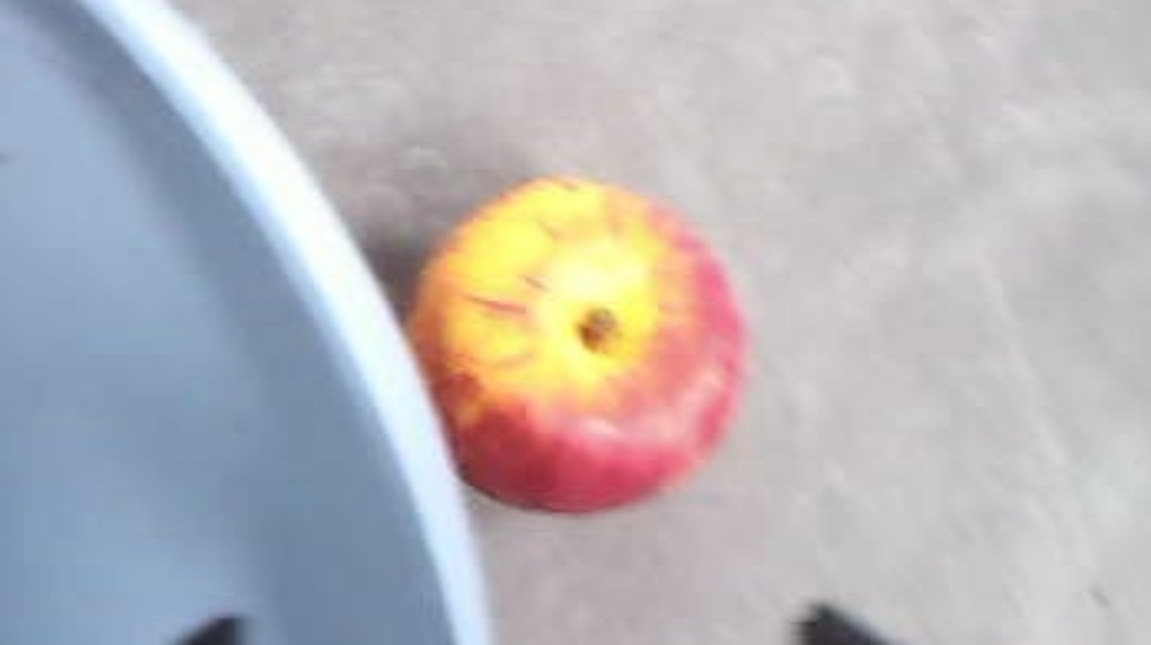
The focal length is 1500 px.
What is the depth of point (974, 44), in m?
0.491
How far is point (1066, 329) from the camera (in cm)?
46.2
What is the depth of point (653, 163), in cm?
42.5
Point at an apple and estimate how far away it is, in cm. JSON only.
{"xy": [577, 322], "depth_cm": 32.7}
